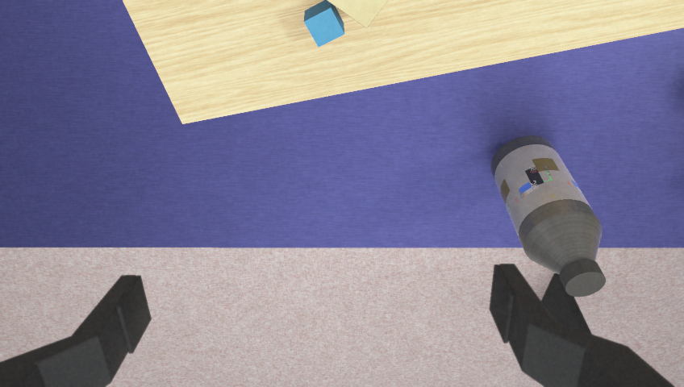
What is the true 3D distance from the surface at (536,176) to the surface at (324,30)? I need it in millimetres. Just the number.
223
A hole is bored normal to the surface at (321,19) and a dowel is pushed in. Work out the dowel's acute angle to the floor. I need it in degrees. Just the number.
90
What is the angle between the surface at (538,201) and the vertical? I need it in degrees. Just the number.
0
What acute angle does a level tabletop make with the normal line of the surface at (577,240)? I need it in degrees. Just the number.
31
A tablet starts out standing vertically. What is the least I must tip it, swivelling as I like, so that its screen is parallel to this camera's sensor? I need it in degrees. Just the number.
50
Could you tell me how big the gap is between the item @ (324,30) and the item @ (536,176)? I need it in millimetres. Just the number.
201
